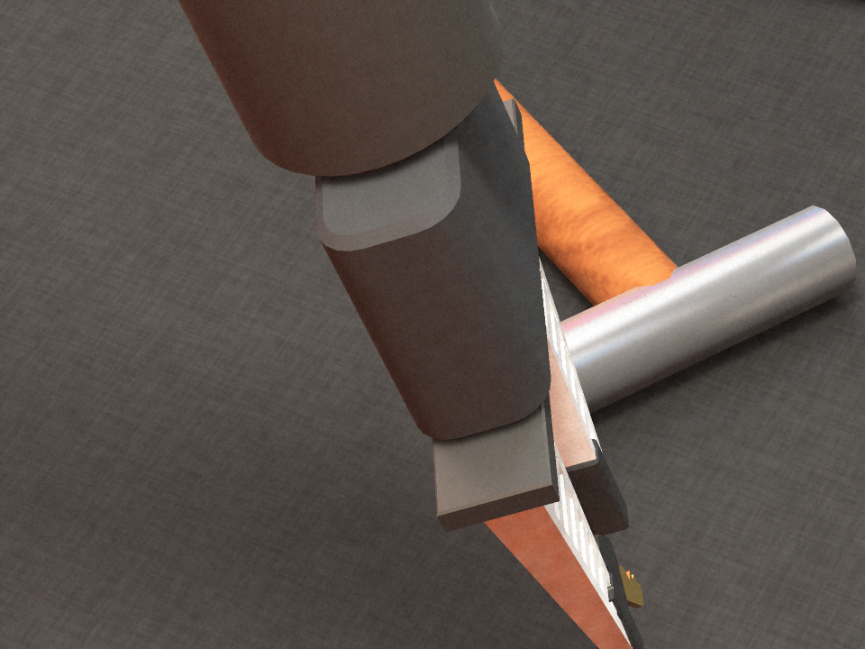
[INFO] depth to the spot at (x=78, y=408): 0.876 m
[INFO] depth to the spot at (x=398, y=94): 0.583 m
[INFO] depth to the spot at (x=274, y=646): 0.817 m
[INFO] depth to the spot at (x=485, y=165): 0.620 m
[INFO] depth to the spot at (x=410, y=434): 0.868 m
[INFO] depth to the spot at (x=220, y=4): 0.569 m
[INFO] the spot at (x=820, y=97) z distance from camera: 0.964 m
